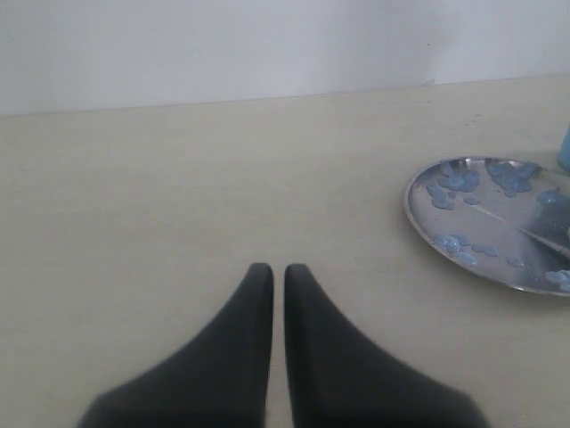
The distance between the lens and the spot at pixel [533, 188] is 44.4 centimeters.
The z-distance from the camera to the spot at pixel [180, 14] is 59.9 centimeters.
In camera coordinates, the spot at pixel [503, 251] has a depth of 37.1 centimeters.
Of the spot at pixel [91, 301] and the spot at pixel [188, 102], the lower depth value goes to the spot at pixel [91, 301].
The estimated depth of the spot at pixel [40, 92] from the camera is 63.0 centimeters.
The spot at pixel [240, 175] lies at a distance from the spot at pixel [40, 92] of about 34.6 centimeters.
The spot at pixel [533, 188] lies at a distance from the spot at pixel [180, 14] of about 48.3 centimeters.
